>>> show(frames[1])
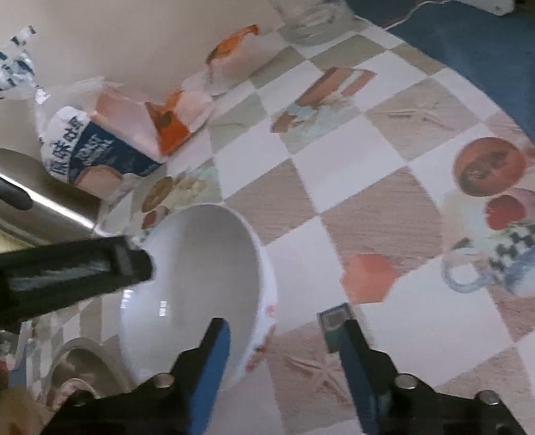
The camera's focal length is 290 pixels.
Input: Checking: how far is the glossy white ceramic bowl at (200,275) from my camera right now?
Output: approx. 18.0 centimeters
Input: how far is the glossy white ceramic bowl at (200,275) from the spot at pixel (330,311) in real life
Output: approx. 8.4 centimeters
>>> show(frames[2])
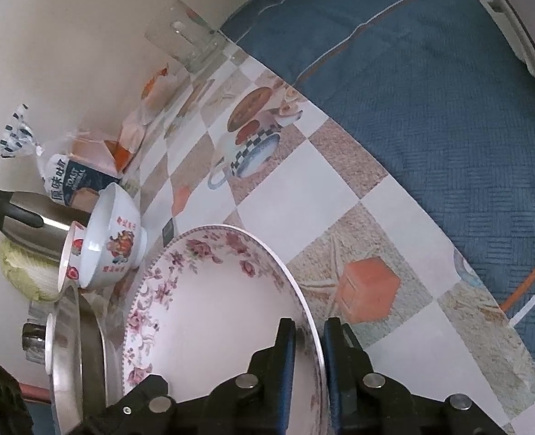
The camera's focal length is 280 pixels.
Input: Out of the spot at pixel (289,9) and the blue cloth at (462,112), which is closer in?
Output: the blue cloth at (462,112)
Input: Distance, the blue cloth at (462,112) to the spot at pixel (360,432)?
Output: approx. 14.8 centimeters
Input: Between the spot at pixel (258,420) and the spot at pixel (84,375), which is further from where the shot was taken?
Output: the spot at pixel (84,375)
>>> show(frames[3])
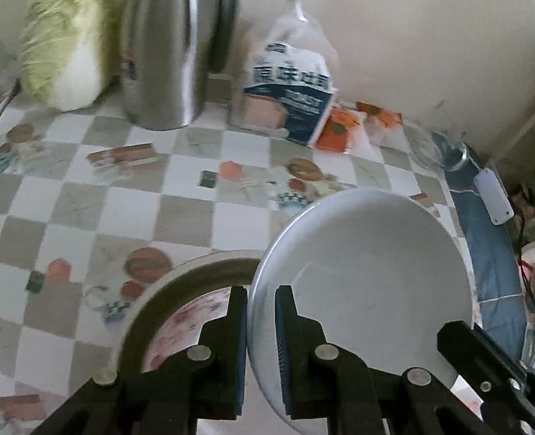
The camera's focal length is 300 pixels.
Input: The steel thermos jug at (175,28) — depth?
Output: approx. 28.2 centimeters
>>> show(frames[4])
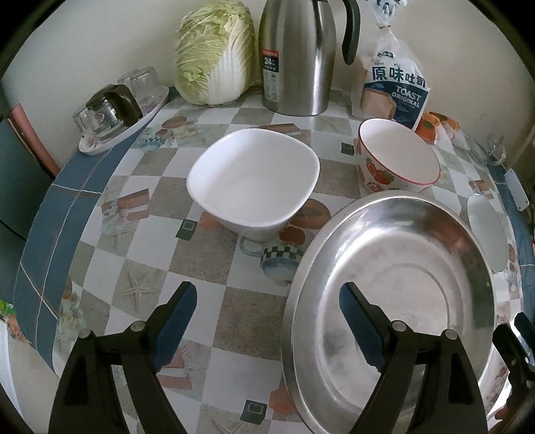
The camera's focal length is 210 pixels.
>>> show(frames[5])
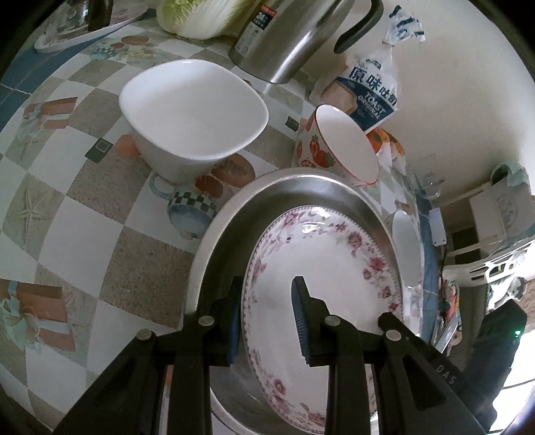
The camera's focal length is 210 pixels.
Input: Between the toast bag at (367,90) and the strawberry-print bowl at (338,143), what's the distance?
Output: approx. 12.6 centimeters
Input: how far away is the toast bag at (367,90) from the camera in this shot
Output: approx. 24.7 centimeters
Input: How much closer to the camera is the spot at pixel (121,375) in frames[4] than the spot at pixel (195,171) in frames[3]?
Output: 23.5 centimeters
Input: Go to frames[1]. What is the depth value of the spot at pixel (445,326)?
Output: approx. 11.8 centimeters
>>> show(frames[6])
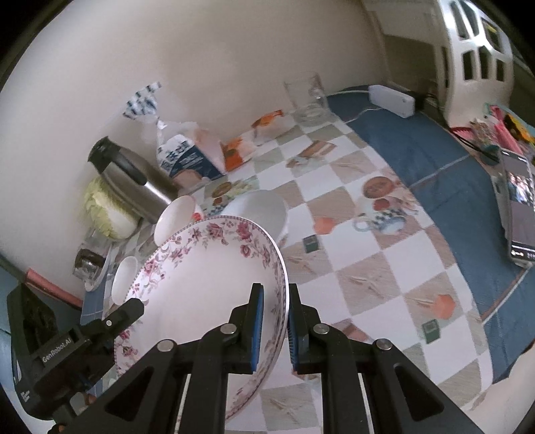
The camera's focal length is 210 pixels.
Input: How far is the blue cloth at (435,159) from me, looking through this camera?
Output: approx. 24.5 centimeters
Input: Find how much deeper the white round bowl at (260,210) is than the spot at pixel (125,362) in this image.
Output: approx. 17.4 centimeters
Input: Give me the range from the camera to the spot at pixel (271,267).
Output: approx. 14.0 centimeters
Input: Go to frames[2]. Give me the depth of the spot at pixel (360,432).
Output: approx. 5.5 centimeters
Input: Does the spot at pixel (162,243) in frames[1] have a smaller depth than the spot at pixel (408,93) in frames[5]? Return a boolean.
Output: true
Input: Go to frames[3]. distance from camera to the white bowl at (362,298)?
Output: approx. 14.7 centimeters
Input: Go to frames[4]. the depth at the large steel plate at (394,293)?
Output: approx. 15.1 centimeters
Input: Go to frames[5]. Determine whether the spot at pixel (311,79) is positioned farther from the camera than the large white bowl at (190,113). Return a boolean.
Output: true
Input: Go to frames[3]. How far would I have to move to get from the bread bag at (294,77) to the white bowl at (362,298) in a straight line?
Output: approx. 28.8 centimeters
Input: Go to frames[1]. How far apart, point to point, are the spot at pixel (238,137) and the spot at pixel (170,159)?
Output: approx. 10.4 centimeters
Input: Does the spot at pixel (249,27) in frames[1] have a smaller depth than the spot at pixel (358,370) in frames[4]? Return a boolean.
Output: false
